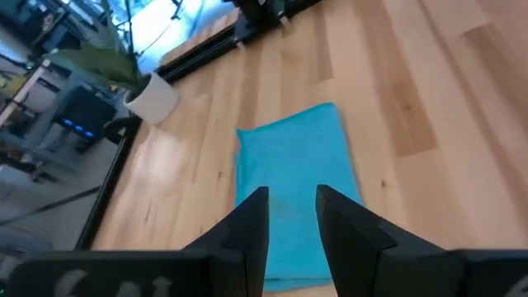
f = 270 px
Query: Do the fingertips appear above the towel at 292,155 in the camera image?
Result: no
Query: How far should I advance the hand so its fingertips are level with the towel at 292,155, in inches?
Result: 8.6 in
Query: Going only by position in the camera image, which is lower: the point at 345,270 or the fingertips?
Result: the point at 345,270
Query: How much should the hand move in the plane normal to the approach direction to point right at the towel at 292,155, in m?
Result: right 0.022 m and down 0.064 m
